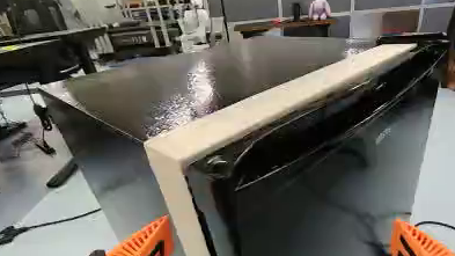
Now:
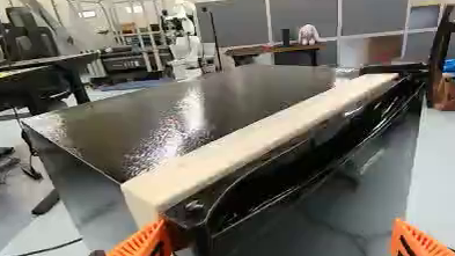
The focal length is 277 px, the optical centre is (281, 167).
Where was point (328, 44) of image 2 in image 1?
[340, 19]
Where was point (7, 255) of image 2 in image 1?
[25, 225]
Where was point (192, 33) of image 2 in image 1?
[200, 6]
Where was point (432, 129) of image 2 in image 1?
[446, 108]
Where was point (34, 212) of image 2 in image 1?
[49, 185]
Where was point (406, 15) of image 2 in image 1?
out of view
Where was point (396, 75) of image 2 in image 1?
[414, 46]
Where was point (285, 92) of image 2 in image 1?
[300, 60]
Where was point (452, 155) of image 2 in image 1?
out of view
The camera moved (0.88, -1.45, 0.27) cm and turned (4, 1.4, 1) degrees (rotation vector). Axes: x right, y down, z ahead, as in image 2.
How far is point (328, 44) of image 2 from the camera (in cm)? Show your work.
In image 1: (340, 19)
Lens distortion: small
Corrected for the turn = (340, 19) rotated by (-4, -1.4, -1) degrees = (329, 43)
Shift in x = 329 - 328 = 1 px, too small to triangulate
Estimated depth ~ 348.2 cm
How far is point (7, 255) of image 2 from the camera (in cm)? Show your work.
In image 1: (25, 225)
Lens distortion: too large to triangulate
Estimated depth ~ 132.3 cm
